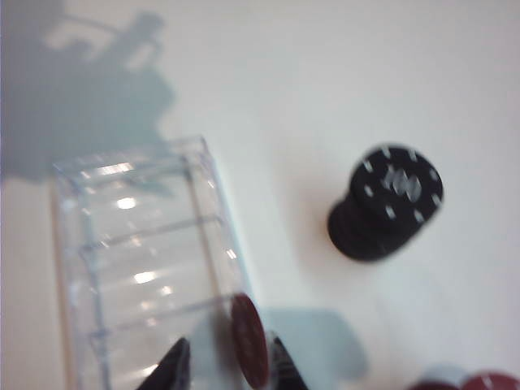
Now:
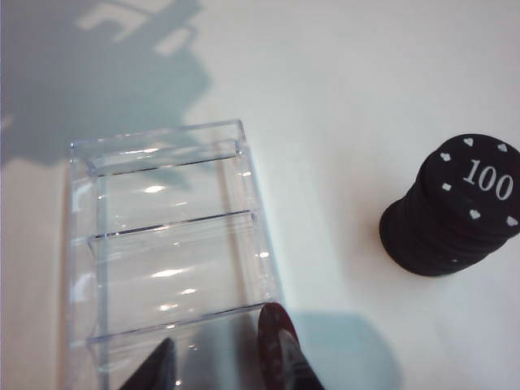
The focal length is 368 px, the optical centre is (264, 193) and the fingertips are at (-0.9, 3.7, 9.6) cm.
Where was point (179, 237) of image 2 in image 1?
[158, 242]
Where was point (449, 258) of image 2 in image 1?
[379, 249]
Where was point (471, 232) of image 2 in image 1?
[391, 228]
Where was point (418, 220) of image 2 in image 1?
[353, 219]
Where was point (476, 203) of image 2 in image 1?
[393, 206]
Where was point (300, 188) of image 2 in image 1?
[259, 192]
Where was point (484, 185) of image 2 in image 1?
[399, 190]
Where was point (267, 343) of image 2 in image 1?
[238, 326]
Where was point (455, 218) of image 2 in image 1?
[378, 219]
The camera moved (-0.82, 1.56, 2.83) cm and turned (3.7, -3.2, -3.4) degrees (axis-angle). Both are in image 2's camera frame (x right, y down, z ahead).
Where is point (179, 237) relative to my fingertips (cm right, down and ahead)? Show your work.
In image 1: (158, 242)
Lens distortion: small
With the camera's turn undone = (158, 242) rotated by (-3.7, 3.2, 3.4) degrees = (176, 260)
Disparity in y = 260 - 237 = 23 px
Pixels from centre = 260 - 193 = 67 px
Depth = (focal length * move down - pixels from centre * move ahead) / disparity = (368 * 1.56 - 67 * 2.83) / 23 = (574.08 - 189.61) / 23 = 384.47 / 23 = 16.7 cm
Right of the camera = (x - centre x) * depth / focal length = (179 - 264) * 16.7 / 368 = -3.9 cm
Down from the camera = (y - centre y) * depth / focal length = (237 - 193) * 16.7 / 368 = 2.0 cm
Offset = (right, down, depth) - fingertips = (-3.9, 2.0, 16.7) - (-0.9, 3.7, 9.6) = (-3.0, -1.7, 7.1) cm
Between the fingers? no
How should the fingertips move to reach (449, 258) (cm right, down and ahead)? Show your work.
In image 1: (379, 249)
Lens distortion: small
With the camera's turn undone = (379, 249) rotated by (-3.7, 3.2, 3.4) degrees = (399, 283)
Disparity in x = 399 - 449 = -50 px
Pixels from centre = 399 - 264 = 135 px
Depth = (focal length * move right - pixels from centre * move ahead) / disparity = (368 * (-0.82) - 135 * 2.83) / (-50) = (-301.76 - 382.05) / (-50) = -683.81 / (-50) = 13.7 cm
Right of the camera = (x - centre x) * depth / focal length = (449 - 264) * 13.7 / 368 = 6.9 cm
Down from the camera = (y - centre y) * depth / focal length = (258 - 193) * 13.7 / 368 = 2.4 cm
Offset = (right, down, depth) - fingertips = (6.9, 2.4, 13.7) - (-0.9, 3.7, 9.6) = (7.8, -1.3, 4.1) cm
Between the fingers? no
